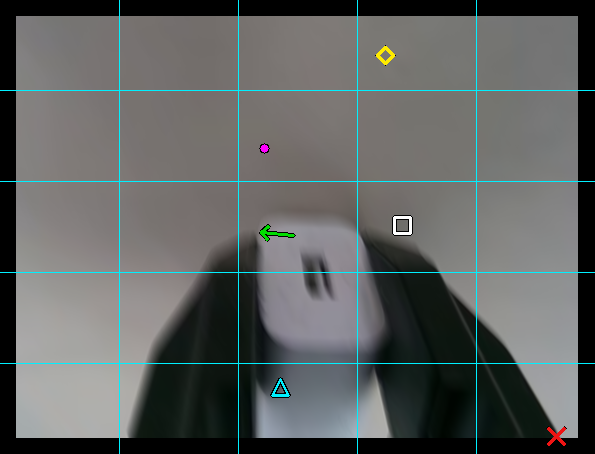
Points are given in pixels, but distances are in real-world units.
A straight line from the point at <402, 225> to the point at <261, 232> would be 3.0 centimetres long.
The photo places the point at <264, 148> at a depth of 9.4 centimetres.
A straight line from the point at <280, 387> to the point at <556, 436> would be 4.2 centimetres long.
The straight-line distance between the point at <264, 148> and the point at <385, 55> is 2.9 centimetres.
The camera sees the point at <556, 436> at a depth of 6.4 centimetres.
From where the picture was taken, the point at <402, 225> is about 9.8 centimetres away.
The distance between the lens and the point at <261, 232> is 10.3 centimetres.
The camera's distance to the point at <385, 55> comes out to 8.6 centimetres.
